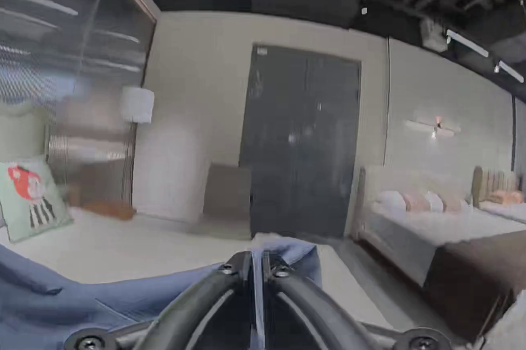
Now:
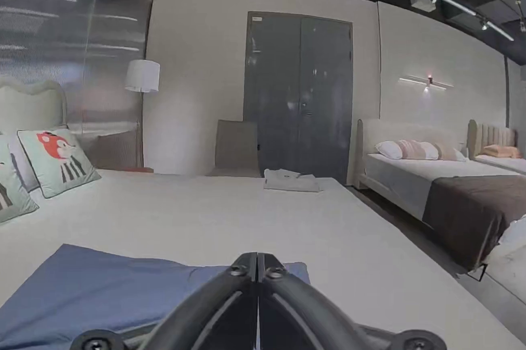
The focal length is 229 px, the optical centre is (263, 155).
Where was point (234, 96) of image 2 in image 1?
[232, 132]
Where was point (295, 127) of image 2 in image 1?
[293, 170]
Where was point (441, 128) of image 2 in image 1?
[446, 175]
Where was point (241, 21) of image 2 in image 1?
[245, 52]
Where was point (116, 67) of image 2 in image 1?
[110, 90]
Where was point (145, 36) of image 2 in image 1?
[145, 57]
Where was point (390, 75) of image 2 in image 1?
[397, 118]
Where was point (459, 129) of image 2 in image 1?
[464, 176]
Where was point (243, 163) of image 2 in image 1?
[234, 214]
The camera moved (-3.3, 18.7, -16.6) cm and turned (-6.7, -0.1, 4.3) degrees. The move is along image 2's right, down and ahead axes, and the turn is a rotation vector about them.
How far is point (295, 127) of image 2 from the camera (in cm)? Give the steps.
Match in image 1: (293, 170)
Lens distortion: small
Without the rotation = (293, 170) rotated by (6.7, 0.1, -4.3) degrees = (293, 141)
Parallax in y = 141 - 127 = 14 px
Pixels from centre = 141 - 155 = -14 px
Depth = (focal length · move down - pixels from centre · move ahead) / parallax = (229 · 18.7 - (-14) · (-16.6)) / 14 = (4282.3 - 232.4) / 14 = 4049.9 / 14 = 289.3 cm
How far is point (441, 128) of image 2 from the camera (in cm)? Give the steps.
Match in image 1: (446, 175)
Lens distortion: too large to triangulate
Depth ≈ 285.9 cm
